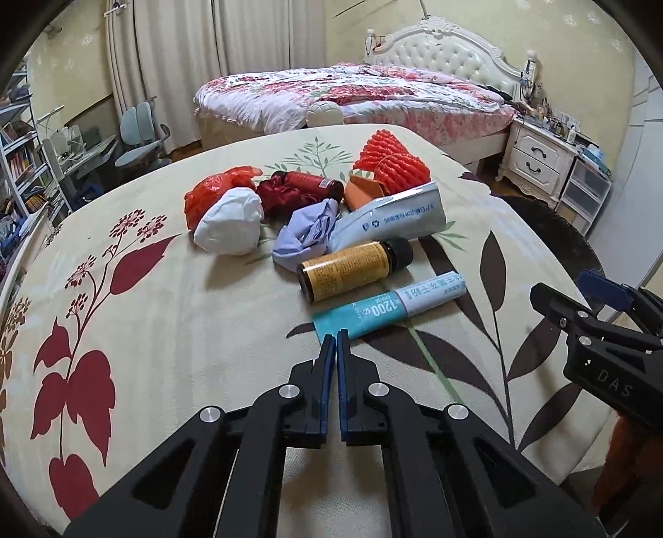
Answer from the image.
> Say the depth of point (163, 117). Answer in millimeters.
Point (163, 117) sits about 1770 mm away.
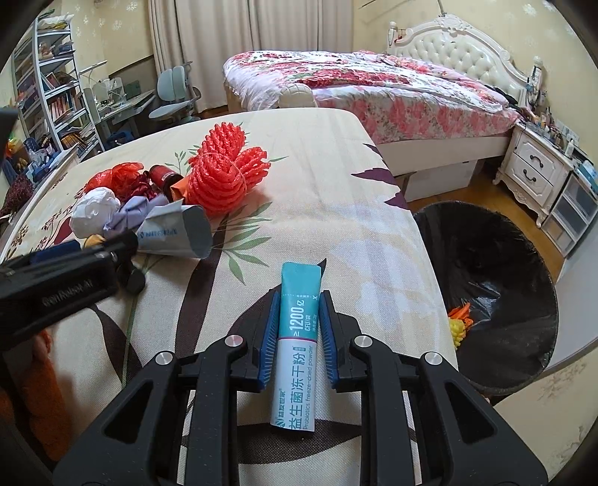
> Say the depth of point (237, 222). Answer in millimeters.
Point (237, 222) sits about 170 mm away.
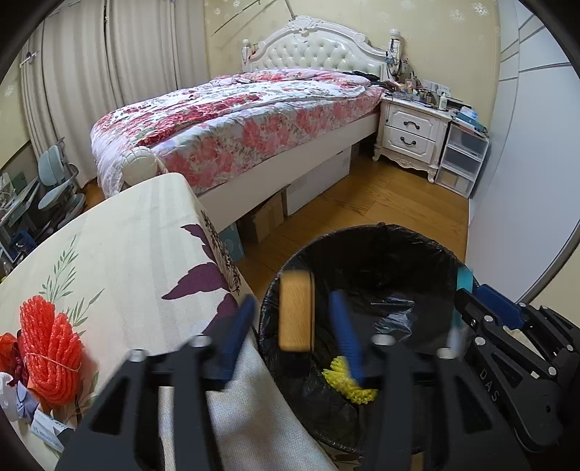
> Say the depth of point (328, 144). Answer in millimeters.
Point (328, 144) sits about 1058 mm away.
